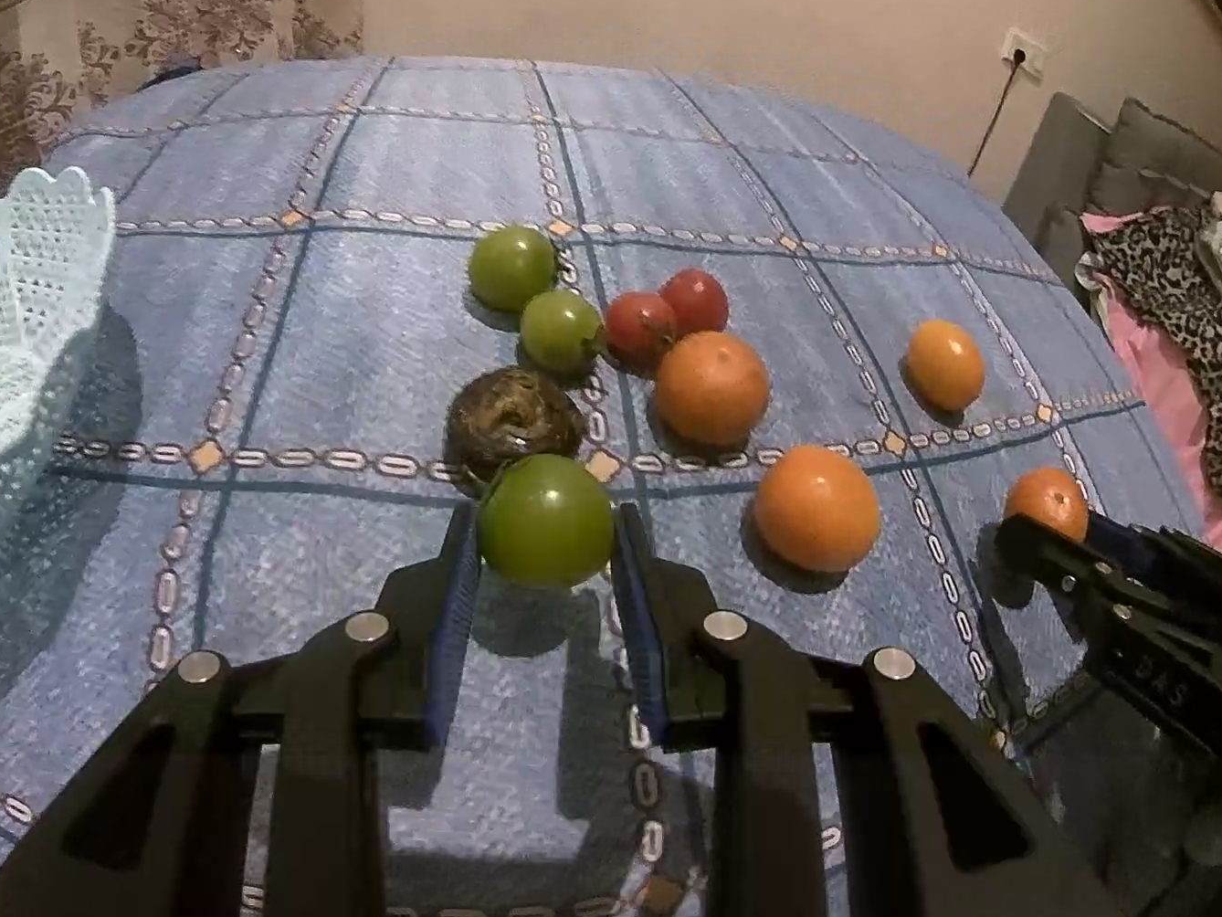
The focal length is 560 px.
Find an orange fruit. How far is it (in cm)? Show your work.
Location: (711, 386)
Edge pixels: (666, 353), (756, 422)
Size in pixels = sqrt((756 - 666)^2 + (422 - 353)^2) = 113 px
Physical size: about 3.7 cm
Distance = focal length * physical size / size in pixels = 560 * 3.7 / 113 = 18.3 cm
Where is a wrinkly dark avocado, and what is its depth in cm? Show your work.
Location: (509, 415)
Edge pixels: (446, 442), (572, 401)
Size in pixels = sqrt((572 - 446)^2 + (442 - 401)^2) = 133 px
Physical size: about 4.0 cm
Distance = focal length * physical size / size in pixels = 560 * 4.0 / 133 = 16.8 cm
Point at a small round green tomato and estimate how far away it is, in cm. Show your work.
Location: (544, 518)
Edge pixels: (479, 520), (613, 520)
Size in pixels = 613 - 479 = 134 px
Physical size: about 2.8 cm
Distance = focal length * physical size / size in pixels = 560 * 2.8 / 134 = 11.7 cm
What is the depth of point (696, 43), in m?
0.952
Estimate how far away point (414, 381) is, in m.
0.189
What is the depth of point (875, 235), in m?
0.301
